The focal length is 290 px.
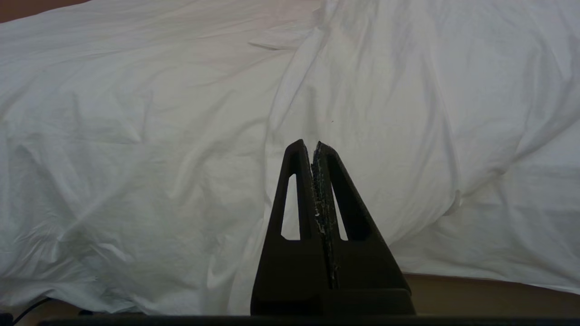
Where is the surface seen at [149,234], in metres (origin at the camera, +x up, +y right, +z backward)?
(-0.099, -0.200, -0.410)

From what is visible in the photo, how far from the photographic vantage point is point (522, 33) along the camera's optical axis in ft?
1.258

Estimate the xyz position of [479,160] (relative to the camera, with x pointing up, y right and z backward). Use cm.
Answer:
(0.5, 22.5, -34.6)

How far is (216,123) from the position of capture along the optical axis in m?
0.411

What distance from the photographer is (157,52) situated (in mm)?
495

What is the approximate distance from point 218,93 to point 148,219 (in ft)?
0.673

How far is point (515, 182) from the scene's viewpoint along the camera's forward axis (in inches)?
15.54

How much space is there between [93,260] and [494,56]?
672mm

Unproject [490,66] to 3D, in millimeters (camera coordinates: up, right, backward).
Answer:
(125, 253, -367)

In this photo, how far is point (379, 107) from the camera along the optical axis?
0.360 m

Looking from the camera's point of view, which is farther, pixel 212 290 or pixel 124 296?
pixel 124 296

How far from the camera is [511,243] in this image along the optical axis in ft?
1.428

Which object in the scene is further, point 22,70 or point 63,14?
point 63,14

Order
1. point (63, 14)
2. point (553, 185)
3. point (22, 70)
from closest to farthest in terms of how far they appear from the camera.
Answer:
point (553, 185), point (22, 70), point (63, 14)

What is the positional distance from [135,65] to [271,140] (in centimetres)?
27.0

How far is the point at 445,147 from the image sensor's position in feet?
1.122

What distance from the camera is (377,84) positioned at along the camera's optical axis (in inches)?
14.71

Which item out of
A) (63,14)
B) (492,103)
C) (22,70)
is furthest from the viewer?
(63,14)

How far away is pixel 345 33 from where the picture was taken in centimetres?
45.4

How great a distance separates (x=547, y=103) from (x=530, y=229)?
0.602 ft

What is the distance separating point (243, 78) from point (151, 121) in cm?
15.0

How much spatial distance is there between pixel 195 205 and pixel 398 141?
280 millimetres

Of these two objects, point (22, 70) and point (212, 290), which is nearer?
point (212, 290)
